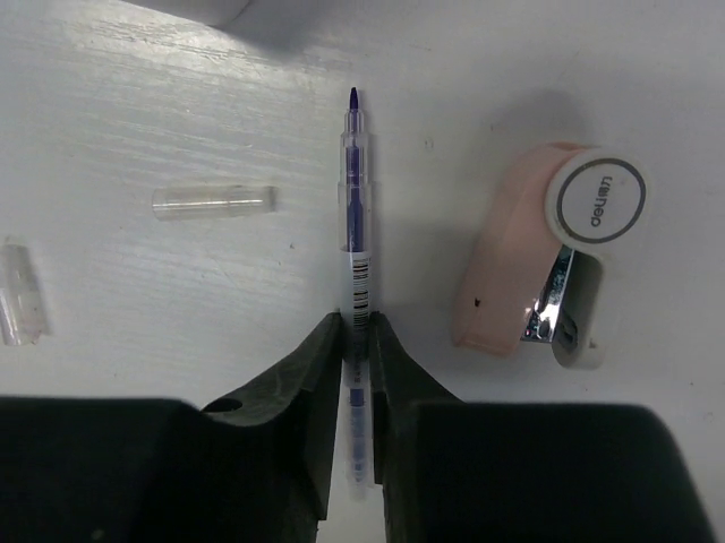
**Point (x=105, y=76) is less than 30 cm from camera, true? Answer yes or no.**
Yes

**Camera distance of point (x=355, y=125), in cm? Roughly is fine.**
13 cm

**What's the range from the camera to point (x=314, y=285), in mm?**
145 mm

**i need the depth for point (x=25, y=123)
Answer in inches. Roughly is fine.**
5 in

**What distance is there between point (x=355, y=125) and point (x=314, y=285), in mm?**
52 mm

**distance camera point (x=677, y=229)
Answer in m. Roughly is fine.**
0.13 m

